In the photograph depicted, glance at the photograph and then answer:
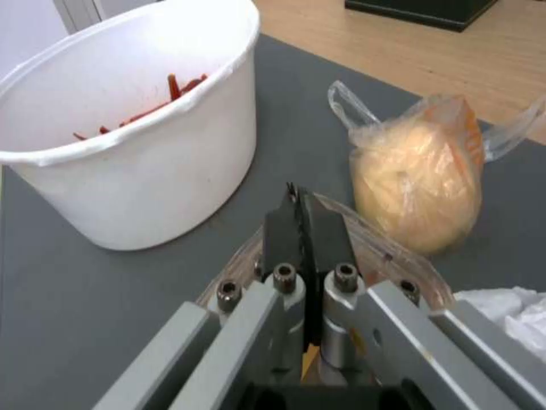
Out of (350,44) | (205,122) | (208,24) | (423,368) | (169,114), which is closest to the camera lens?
(423,368)

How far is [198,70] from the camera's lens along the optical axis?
34.7 cm

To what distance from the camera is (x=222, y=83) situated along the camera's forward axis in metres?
0.190

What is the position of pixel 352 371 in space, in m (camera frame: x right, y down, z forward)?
(0.027, 0.043, 0.094)

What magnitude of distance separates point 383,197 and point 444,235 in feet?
0.135

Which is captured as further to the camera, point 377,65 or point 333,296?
point 377,65

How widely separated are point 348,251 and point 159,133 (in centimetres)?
12.9

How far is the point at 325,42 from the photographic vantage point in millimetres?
425

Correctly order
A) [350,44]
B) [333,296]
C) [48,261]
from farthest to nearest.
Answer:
[350,44]
[48,261]
[333,296]

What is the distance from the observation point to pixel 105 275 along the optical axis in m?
0.220

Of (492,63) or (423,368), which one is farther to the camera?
(492,63)

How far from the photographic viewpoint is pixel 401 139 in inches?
6.81

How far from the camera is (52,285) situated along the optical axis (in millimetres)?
226

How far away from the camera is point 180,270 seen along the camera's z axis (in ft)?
0.692

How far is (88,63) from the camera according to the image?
11.99 inches

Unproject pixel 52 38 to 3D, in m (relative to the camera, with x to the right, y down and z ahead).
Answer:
(-0.568, -0.318, 0.704)

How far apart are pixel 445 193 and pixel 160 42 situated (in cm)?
32.9

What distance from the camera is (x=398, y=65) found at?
0.347 metres

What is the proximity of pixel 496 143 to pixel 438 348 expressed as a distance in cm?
22.9

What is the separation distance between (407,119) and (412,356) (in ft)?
0.489

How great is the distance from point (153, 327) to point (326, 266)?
0.144 meters

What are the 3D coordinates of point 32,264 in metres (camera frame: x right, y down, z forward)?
(-0.214, 0.040, 0.243)
